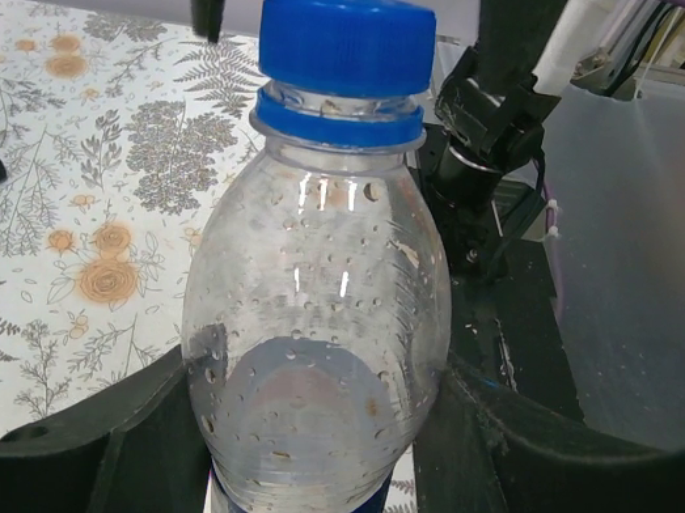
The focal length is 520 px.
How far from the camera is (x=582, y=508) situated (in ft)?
0.17

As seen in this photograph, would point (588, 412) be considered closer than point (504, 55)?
No

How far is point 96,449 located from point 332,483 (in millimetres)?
55

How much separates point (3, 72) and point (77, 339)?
32.4 cm

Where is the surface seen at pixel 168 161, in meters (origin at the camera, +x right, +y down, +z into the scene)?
(-0.162, -0.088, 0.474)

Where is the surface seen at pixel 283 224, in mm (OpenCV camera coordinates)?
(-11, -6, 91)

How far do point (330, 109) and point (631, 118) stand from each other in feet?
2.39

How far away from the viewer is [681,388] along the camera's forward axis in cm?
43.9

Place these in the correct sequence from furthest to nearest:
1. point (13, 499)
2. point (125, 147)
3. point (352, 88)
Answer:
point (125, 147), point (352, 88), point (13, 499)

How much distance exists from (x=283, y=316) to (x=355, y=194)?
0.083ft

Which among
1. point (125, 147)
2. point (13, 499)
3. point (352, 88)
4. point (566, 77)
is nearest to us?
point (13, 499)

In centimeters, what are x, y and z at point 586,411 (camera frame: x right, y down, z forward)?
(19.2, 12.2, 40.5)

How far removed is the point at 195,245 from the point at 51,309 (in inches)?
4.67

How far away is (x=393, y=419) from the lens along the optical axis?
0.10 meters

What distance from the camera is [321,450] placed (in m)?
0.10

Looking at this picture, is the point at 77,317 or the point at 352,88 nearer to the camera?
the point at 352,88

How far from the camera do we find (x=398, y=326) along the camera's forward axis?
0.10m

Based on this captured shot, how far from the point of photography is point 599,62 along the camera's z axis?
2.281 ft

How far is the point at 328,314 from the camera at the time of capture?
0.303 ft

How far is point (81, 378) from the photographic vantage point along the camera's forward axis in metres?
0.34

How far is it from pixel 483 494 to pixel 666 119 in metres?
0.78

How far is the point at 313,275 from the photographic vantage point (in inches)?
3.59

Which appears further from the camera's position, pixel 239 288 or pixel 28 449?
pixel 239 288
